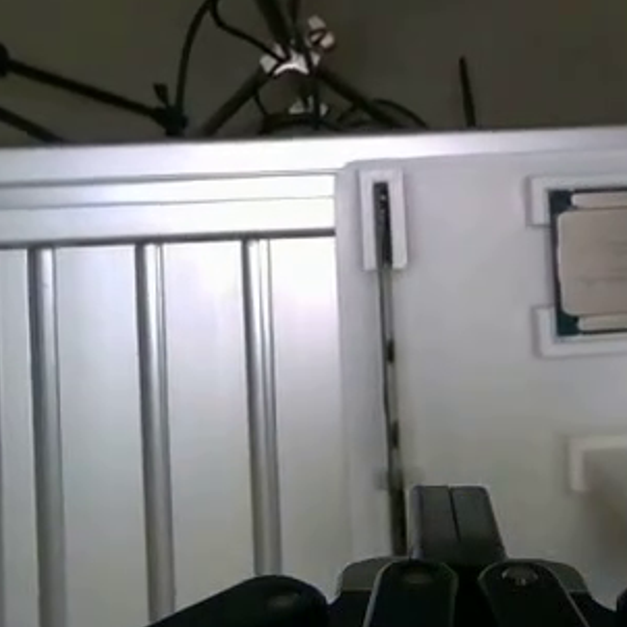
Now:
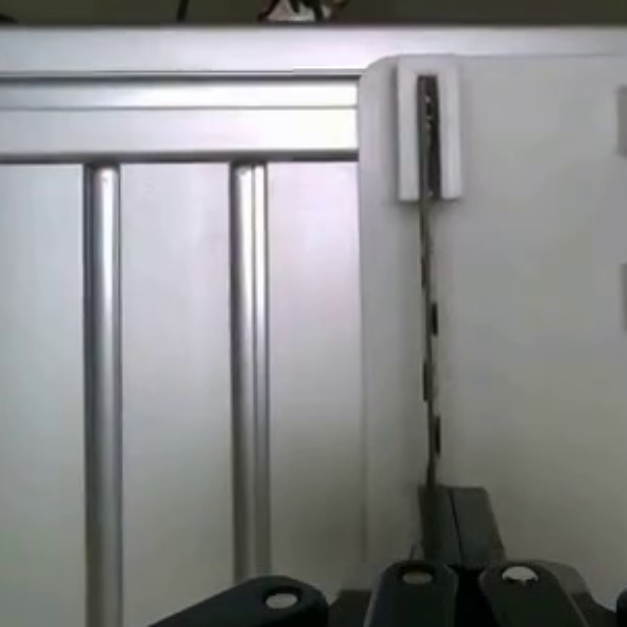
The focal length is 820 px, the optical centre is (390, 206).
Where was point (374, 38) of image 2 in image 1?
[345, 144]
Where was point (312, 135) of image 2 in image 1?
[301, 218]
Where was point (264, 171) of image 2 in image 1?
[267, 243]
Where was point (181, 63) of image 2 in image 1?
[203, 168]
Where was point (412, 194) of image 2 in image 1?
[371, 266]
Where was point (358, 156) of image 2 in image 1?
[335, 233]
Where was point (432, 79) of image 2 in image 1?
[384, 184]
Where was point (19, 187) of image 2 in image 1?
[86, 261]
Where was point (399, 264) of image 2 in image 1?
[366, 312]
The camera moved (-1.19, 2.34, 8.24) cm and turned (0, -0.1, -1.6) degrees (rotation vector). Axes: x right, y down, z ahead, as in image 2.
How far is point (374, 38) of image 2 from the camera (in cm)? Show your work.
In image 1: (345, 144)
Lens distortion: small
Without the rotation = (345, 144) rotated by (0, 0.1, 1.6) degrees = (348, 143)
Shift in y = 143 - 38 = 105 px
Pixels from centre = 143 - 206 = -63 px
Depth = (focal length * move down - pixels from centre * move ahead) / shift = (820 * 2.34 - (-63) * 8.24) / 105 = (1918.8 - (-519.12)) / 105 = 2437.92 / 105 = 23.2 cm
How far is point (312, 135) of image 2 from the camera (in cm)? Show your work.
In image 1: (301, 218)
Lens distortion: small
Without the rotation = (301, 218) rotated by (0, 0.1, 1.6) degrees = (302, 216)
Shift in y = 216 - 135 = 81 px
Pixels from centre = 216 - 206 = 10 px
Depth = (focal length * move down - pixels from centre * move ahead) / shift = (820 * 2.34 - 10 * 8.24) / 81 = (1918.8 - 82.4) / 81 = 1836.4 / 81 = 22.7 cm
